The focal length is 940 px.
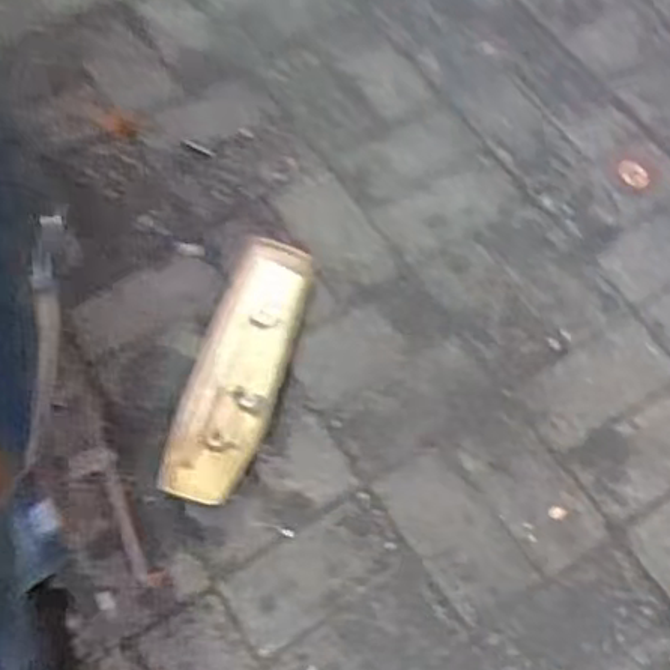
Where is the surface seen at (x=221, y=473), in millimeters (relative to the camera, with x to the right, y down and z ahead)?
(-124, 153, 1032)

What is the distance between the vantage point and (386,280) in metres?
1.190

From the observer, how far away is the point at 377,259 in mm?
1201

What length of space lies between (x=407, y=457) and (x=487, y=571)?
0.505ft

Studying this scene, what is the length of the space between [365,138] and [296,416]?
0.420 metres

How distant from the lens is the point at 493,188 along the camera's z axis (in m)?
1.263

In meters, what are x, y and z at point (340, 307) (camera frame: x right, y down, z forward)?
(0.007, -0.034, 1.167)

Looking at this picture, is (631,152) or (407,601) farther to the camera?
(631,152)

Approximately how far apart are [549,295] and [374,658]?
1.632 ft

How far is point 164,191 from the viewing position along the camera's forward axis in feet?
4.047

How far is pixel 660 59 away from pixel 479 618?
86.0 cm

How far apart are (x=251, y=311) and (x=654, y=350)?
49.3 cm

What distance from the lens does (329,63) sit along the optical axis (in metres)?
1.346

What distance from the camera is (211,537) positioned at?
1020 mm

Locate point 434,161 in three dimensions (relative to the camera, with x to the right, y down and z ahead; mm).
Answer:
(135, -234, 1284)

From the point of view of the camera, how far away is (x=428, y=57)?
1358 millimetres

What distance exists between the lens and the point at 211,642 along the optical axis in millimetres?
976

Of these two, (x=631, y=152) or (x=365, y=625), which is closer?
(x=365, y=625)

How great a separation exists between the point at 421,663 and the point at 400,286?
460 millimetres

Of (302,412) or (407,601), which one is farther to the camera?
(302,412)

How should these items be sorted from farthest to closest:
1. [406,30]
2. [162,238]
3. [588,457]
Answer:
1. [406,30]
2. [162,238]
3. [588,457]

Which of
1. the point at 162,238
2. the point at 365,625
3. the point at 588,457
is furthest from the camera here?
the point at 162,238

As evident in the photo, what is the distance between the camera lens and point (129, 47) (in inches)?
53.11
